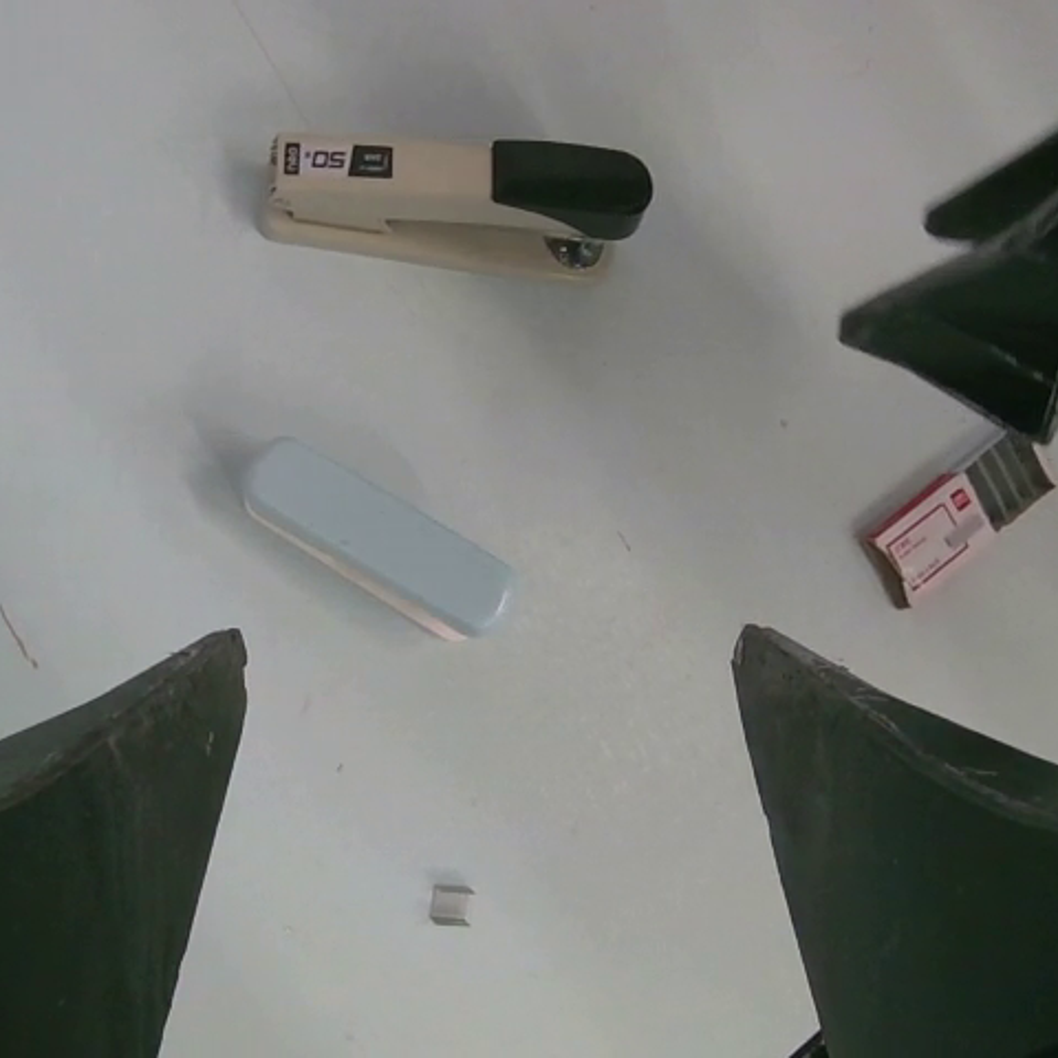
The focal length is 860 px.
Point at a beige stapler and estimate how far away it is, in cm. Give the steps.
Pixel: (505, 208)
Edge pixels: (269, 192), (643, 215)
Apparent size = √((643 - 269)² + (215 - 192)²) = 375 px
Physical size ≈ 14.2 cm
Distance from the camera = focal length × physical size / apparent size = 860 × 14.2 / 375 = 32.6 cm
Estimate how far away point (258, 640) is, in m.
0.325
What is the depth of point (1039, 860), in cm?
6.5
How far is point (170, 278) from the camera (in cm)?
32.9
